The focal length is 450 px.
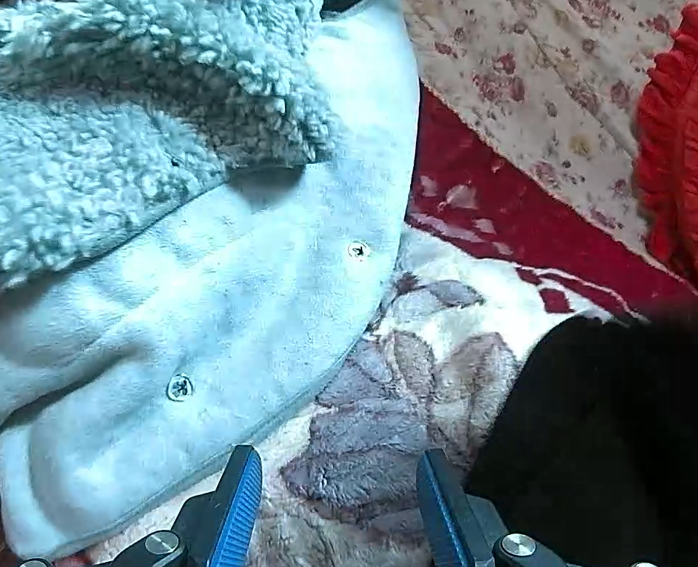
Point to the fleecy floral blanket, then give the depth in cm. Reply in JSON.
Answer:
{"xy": [343, 534], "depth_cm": 16.3}

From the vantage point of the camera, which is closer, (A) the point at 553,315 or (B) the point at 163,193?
(B) the point at 163,193

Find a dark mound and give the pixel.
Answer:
(655,461)

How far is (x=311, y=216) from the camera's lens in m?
0.25

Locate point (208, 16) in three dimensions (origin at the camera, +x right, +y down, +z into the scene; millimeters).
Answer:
(-59, -121, 167)

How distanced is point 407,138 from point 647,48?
368 mm

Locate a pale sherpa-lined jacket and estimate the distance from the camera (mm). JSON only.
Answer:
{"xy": [168, 330], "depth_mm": 171}

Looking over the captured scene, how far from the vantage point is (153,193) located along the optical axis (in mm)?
164

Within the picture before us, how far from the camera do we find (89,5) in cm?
13.8

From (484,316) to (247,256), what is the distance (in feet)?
0.44

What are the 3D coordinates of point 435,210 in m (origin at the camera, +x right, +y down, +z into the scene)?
(0.064, -0.056, 0.331)

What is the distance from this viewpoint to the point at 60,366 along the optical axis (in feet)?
0.48

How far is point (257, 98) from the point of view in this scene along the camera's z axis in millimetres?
194

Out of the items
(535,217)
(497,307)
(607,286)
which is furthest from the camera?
(535,217)

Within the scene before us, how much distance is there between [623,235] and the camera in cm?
42.5

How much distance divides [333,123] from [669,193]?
354 millimetres

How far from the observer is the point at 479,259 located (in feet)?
0.97

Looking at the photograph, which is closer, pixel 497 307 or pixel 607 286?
pixel 497 307

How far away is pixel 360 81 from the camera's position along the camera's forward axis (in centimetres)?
29.1

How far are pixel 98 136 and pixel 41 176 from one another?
3.2 cm
